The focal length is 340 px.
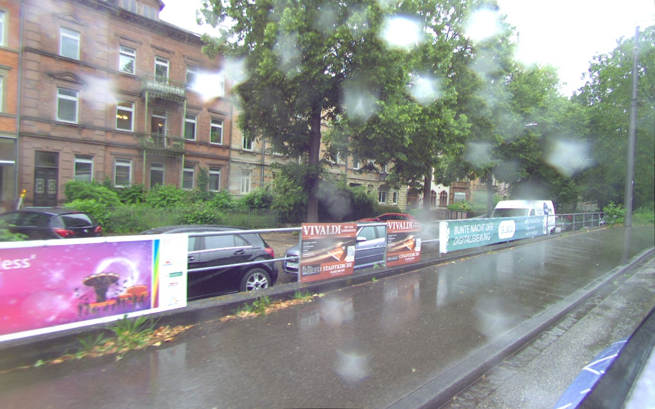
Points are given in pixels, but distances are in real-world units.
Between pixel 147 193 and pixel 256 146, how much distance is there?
31.8ft

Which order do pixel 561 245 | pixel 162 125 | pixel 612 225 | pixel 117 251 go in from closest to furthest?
pixel 117 251 < pixel 561 245 < pixel 612 225 < pixel 162 125

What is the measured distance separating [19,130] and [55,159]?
82.7 inches

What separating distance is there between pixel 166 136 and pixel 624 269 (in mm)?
23343

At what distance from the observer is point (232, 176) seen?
27.3 m

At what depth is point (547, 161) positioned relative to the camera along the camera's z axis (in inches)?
1320

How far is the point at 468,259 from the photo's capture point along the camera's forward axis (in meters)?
7.85

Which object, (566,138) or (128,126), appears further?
(566,138)

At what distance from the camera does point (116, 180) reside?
74.2 feet

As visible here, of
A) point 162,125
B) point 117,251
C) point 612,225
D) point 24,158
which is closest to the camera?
point 117,251

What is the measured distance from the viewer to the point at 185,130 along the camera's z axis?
1000 inches

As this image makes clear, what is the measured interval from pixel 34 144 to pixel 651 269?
87.6ft

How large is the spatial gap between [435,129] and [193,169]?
61.3 ft

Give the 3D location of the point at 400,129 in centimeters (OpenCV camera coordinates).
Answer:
(254, -226, 1111)

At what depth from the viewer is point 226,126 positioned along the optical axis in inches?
1056

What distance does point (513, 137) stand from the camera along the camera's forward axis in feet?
93.2

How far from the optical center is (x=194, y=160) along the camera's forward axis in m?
25.2

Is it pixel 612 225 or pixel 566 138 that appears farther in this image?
pixel 566 138

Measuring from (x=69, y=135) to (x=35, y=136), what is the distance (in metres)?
1.55

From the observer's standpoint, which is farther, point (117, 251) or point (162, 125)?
point (162, 125)

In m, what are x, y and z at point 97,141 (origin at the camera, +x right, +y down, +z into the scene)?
(-13.88, -3.52, 20.85)

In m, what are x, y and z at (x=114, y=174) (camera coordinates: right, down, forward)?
(-13.53, -1.63, 21.97)

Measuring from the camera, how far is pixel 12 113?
18494 mm
